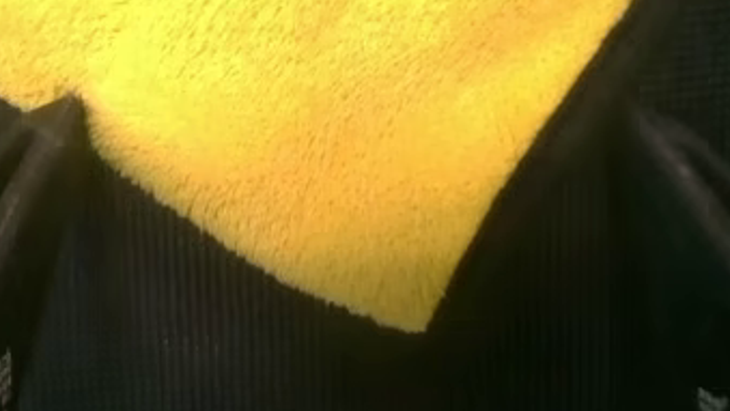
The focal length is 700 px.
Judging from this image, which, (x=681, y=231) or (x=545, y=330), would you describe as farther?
(x=545, y=330)

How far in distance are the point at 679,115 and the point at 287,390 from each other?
0.282 feet

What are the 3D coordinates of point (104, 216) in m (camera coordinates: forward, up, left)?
(0.123, -0.002, 0.047)

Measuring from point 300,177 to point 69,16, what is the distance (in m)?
0.048

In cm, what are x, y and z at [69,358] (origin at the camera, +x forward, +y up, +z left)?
(12.7, -2.8, 5.5)

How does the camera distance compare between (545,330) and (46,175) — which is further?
(545,330)

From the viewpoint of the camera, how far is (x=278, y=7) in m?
0.116

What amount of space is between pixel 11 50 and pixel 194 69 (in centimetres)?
3.2

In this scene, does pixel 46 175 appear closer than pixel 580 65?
Yes

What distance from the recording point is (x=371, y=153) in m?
0.122

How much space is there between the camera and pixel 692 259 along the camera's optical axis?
0.103 meters

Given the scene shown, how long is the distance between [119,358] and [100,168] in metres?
0.036

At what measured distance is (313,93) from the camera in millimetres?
119

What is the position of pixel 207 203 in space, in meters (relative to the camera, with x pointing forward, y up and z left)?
(0.123, 0.000, 0.028)

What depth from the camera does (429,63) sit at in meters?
0.119

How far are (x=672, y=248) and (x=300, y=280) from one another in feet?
0.197

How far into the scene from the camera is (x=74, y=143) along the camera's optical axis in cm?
11.0

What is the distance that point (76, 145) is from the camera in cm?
11.2

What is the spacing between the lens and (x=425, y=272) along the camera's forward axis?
12.7 centimetres

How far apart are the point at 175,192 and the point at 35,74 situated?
32 mm

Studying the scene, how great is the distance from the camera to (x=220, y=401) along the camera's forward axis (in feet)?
0.428
